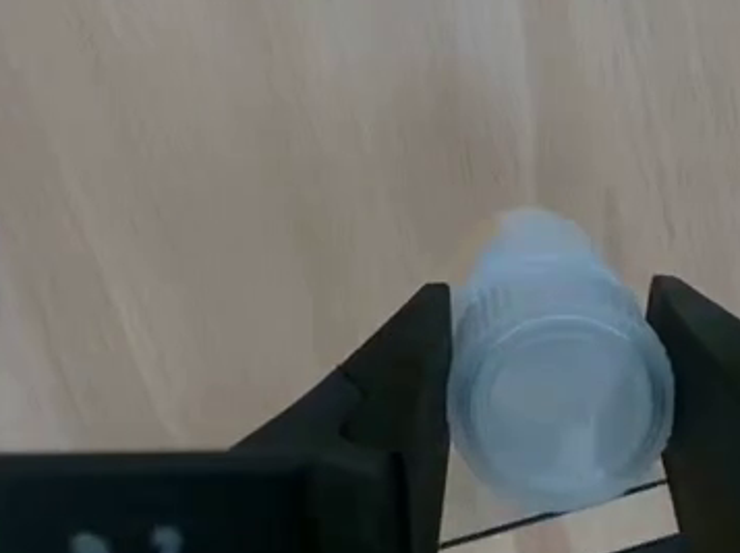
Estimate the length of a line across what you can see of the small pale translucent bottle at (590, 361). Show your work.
Actual size ~ 2.7 cm
Opposite edges: (452, 361), (668, 361)
Size in the image = 668 - 452 = 216 px
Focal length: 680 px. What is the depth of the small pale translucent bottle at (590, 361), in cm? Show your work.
Depth = focal length * actual size / size in the image = 680 * 2.7 / 216 = 8.5 cm
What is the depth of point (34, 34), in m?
0.155
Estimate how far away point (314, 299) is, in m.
0.168
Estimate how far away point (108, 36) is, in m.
0.156
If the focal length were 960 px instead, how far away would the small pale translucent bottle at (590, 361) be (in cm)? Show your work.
Depth = focal length * actual size / size in the image = 960 * 2.7 / 216 = 12.0 cm
